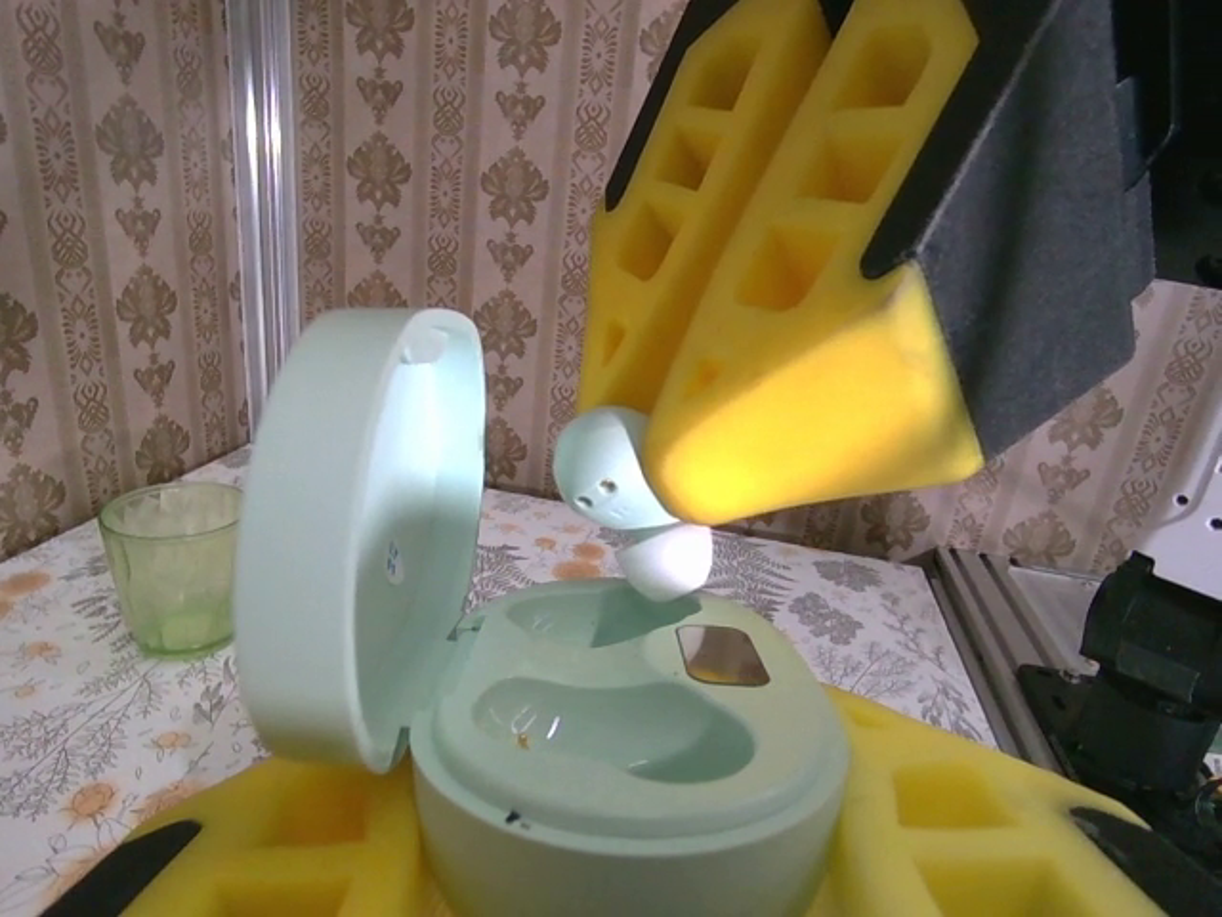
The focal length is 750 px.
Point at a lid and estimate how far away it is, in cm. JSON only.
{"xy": [329, 514], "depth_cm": 4.9}
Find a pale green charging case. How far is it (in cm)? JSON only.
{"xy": [690, 759], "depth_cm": 6.5}
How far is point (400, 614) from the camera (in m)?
0.077
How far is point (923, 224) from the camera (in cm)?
6.9
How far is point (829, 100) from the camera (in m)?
0.084
